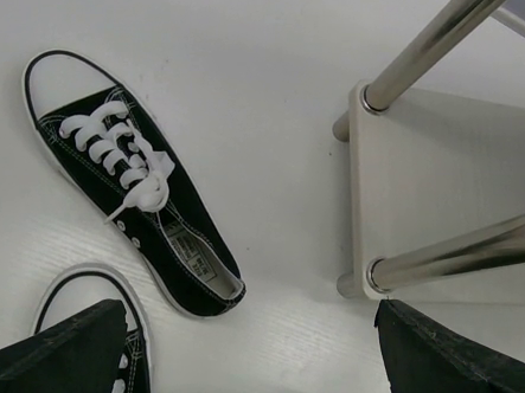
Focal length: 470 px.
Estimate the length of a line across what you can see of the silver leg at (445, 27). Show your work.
Actual size ~ 2.3 cm
Opposite edges: (435, 16), (458, 41)
Size in pixels = sqrt((458 - 435)**2 + (41 - 16)**2) = 34 px
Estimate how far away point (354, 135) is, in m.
0.405
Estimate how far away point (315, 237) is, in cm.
44.4
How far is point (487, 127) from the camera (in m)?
0.449
